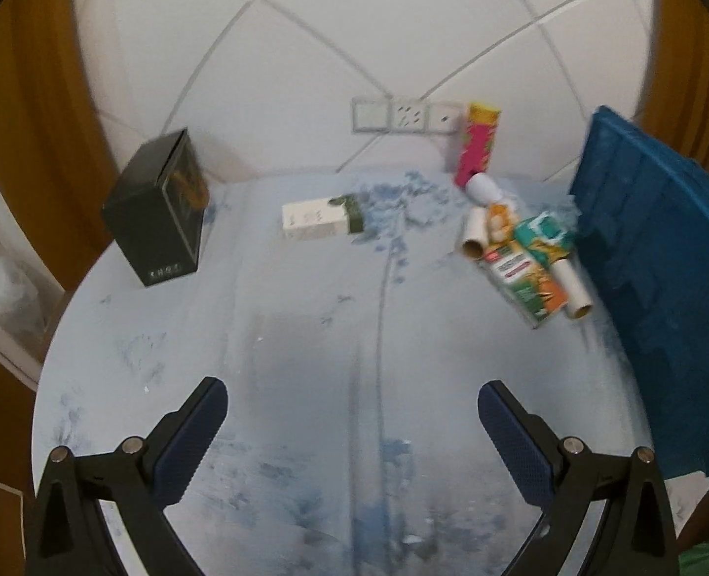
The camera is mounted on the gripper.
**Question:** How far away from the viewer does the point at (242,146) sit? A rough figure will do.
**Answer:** 60 cm

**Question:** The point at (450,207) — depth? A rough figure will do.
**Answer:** 57 cm

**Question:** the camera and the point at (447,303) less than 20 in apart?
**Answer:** yes

